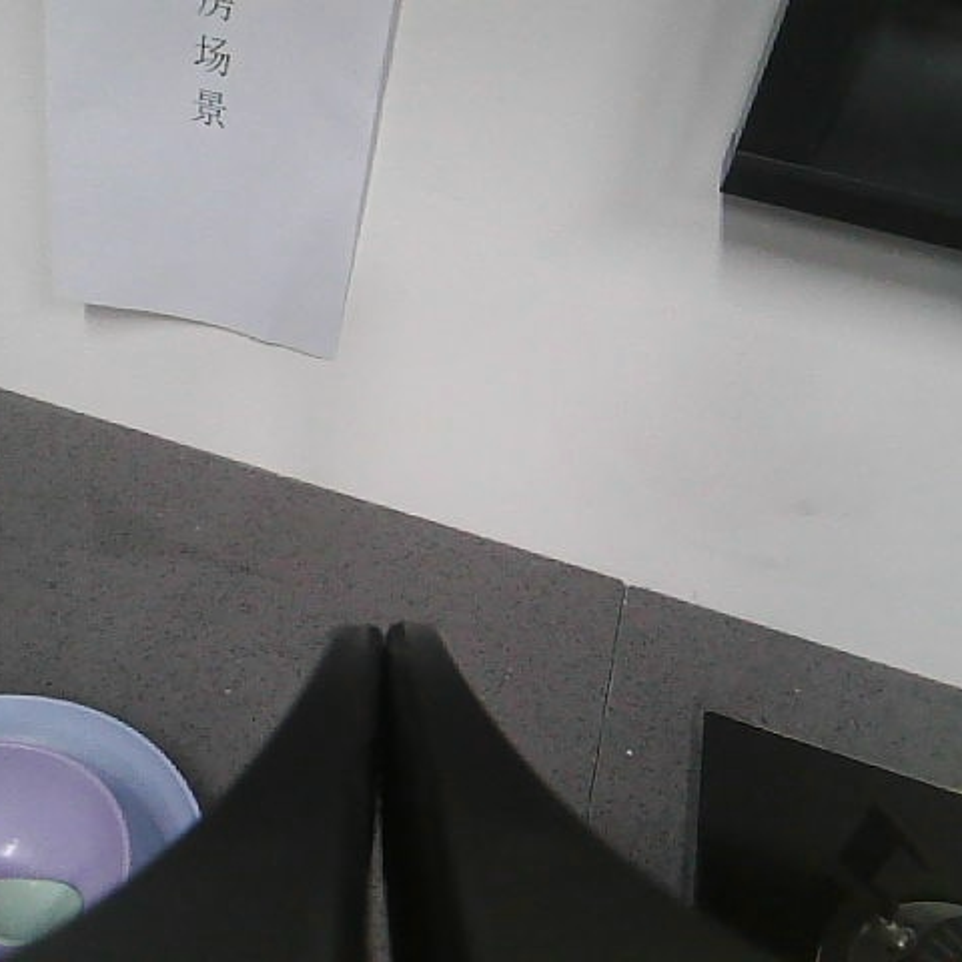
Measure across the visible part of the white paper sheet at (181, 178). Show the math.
Physical size ≈ 21.3 cm
Opposite edges: (51, 178), (365, 178)
Size in the image = 365 - 51 = 314 px
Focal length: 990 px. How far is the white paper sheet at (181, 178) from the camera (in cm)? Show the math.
Depth = focal length * physical size / size in the image = 990 * 21.3 / 314 = 67.2 cm
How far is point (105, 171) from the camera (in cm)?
66.1
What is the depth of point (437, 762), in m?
0.085
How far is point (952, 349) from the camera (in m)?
0.577
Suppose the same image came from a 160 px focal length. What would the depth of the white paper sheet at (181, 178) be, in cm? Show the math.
Depth = focal length * physical size / size in the image = 160 * 21.3 / 314 = 10.9 cm
